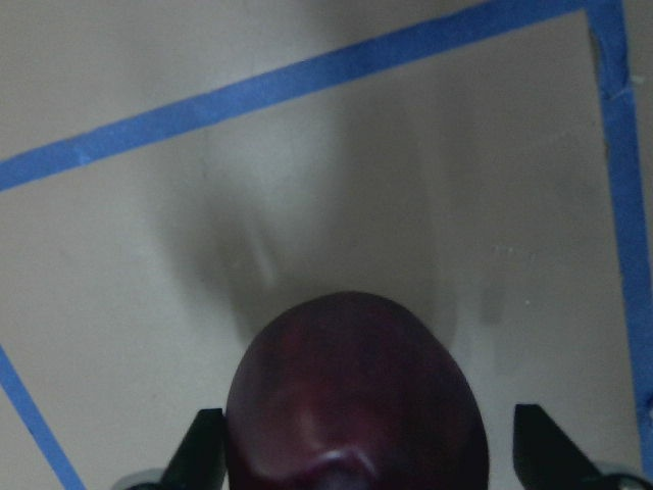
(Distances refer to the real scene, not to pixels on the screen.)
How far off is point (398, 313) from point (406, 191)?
1.58 inches

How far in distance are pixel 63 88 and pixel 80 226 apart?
0.149ft

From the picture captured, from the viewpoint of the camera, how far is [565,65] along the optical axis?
0.456ft

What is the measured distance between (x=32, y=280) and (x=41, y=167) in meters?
0.043

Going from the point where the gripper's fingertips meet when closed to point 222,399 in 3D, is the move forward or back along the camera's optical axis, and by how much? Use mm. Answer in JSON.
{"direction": "forward", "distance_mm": 25}

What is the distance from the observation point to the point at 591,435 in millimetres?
183

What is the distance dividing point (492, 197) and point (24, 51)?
15.3 cm

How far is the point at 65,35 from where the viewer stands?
14.2 cm

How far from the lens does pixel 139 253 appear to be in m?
0.166

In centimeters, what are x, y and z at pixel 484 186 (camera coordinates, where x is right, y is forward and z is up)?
(5.0, 15.2, 2.0)

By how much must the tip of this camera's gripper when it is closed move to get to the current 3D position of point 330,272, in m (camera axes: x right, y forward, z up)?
(-0.012, 0.005, 0.049)

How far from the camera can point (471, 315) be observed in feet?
0.552

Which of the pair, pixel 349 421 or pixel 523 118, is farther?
pixel 523 118

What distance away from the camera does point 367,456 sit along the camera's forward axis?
117 mm

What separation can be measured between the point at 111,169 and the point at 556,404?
181 mm

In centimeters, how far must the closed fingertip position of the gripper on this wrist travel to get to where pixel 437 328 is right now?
4.0

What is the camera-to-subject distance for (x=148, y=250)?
165 mm

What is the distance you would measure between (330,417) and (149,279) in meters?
0.086

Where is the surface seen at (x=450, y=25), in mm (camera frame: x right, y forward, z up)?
(35, 137, 64)

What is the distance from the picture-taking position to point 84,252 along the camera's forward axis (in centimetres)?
16.7

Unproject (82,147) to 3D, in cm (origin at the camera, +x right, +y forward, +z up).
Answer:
(-8.0, 15.3, 3.2)

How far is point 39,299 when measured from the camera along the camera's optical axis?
0.174 metres

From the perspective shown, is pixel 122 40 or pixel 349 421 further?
pixel 122 40

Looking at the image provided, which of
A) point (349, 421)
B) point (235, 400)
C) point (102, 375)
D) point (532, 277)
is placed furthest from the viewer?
point (102, 375)

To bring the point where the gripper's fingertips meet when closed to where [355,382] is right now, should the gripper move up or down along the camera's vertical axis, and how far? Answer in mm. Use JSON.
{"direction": "up", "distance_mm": 21}

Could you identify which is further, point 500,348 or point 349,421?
point 500,348

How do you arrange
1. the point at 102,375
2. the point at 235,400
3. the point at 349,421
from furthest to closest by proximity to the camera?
the point at 102,375
the point at 235,400
the point at 349,421
